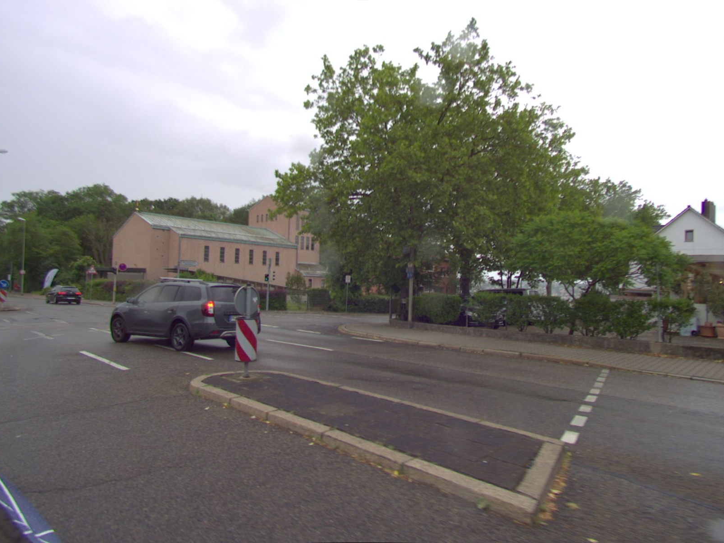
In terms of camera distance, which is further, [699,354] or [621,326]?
[621,326]

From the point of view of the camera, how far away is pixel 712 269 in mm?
15567

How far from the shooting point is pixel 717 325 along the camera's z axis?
14.5 meters

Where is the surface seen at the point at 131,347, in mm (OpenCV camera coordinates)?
(-5203, 1677, 10235)

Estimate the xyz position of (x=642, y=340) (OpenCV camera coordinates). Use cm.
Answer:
(708, 170, 1133)

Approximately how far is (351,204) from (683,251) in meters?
10.7

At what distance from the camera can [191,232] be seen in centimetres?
6580

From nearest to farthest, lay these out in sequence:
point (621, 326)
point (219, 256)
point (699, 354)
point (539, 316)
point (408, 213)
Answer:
point (699, 354), point (621, 326), point (539, 316), point (408, 213), point (219, 256)

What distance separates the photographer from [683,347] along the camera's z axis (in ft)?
35.2

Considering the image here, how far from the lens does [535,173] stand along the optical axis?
17.8 metres

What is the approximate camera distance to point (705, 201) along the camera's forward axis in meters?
36.9

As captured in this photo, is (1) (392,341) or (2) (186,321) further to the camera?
(1) (392,341)

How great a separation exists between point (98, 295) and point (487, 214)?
139 feet

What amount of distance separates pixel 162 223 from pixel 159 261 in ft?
18.8

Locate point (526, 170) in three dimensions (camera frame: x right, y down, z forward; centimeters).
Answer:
(617, -368, 1687)

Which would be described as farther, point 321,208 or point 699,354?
point 321,208

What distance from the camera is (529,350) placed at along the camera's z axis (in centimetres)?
1142

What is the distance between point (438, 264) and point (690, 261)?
13.7 metres

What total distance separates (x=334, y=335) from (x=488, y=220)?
6789 millimetres

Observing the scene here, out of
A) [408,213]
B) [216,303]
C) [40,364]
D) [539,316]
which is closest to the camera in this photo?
[40,364]

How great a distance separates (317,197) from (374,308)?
27.2 m

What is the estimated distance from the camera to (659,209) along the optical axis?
2556 inches

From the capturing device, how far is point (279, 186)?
17.5 m
